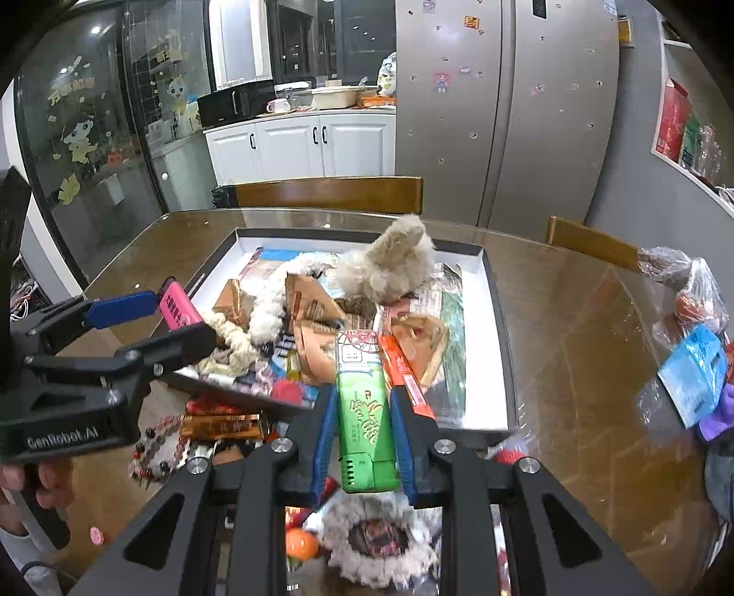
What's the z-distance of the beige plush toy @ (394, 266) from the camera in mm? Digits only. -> 252
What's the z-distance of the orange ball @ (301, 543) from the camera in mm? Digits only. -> 128
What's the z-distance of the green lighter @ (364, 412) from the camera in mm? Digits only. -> 117
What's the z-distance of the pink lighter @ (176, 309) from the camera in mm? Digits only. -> 147
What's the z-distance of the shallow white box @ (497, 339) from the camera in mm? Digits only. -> 224
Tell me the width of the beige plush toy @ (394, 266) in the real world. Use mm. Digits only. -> 58
